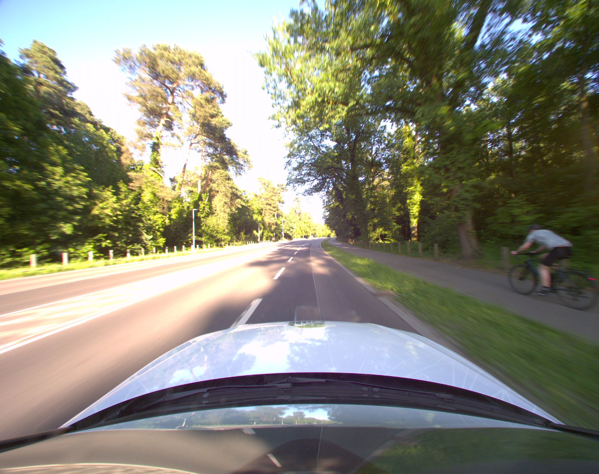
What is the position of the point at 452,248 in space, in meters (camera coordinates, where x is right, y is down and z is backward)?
(9.12, 0.81, -13.78)

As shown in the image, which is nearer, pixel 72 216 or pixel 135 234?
pixel 72 216

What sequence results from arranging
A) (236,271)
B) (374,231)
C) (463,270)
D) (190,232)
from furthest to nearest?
(374,231) → (190,232) → (236,271) → (463,270)

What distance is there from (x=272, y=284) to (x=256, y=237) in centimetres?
5221

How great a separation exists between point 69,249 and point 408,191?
2926 centimetres

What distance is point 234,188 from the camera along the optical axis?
33705mm

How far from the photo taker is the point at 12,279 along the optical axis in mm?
9348

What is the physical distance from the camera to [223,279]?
8.18 m

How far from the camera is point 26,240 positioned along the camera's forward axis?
13.1 m

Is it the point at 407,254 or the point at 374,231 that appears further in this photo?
the point at 374,231

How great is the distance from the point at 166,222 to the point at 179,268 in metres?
15.1

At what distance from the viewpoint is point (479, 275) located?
754 centimetres

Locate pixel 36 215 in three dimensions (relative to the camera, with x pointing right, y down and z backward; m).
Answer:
(-17.32, -1.28, -14.52)

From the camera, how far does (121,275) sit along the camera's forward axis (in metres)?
9.60

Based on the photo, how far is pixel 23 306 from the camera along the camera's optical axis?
5.18 m

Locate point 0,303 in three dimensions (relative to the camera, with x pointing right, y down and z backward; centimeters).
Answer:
(-742, 163, -549)

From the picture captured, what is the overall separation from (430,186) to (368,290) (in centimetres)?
674

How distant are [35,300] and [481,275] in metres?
13.0

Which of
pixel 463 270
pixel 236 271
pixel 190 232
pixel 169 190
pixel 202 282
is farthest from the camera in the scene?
pixel 190 232

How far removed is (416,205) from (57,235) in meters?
29.1

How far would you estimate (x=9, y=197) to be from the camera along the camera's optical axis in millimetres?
12263

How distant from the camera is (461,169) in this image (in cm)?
961
